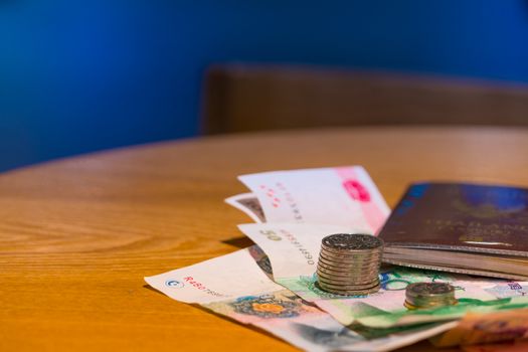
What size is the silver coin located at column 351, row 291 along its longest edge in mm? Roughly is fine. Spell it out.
twenty-three millimetres

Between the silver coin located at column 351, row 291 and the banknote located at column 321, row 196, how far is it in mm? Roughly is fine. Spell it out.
one hundred thirty-one millimetres

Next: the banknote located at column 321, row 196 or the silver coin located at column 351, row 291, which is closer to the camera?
the silver coin

